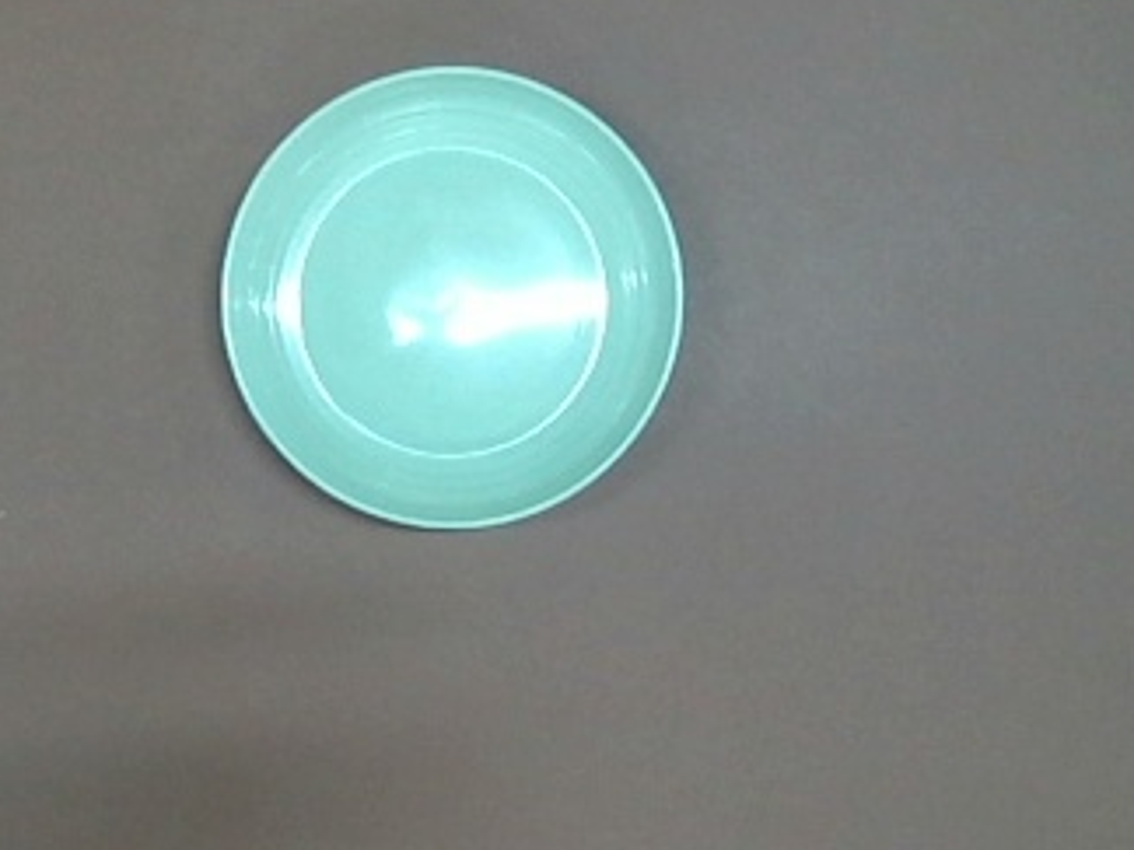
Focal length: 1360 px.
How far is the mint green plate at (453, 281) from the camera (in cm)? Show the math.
Physical size ~ 19.8 cm
Edge pixels: (451, 68), (451, 526)
Size in the image = 526 - 68 = 458 px
Depth = focal length * physical size / size in the image = 1360 * 19.8 / 458 = 58.8 cm
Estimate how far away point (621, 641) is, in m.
0.607
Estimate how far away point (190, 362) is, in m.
0.608
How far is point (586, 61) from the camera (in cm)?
60.1
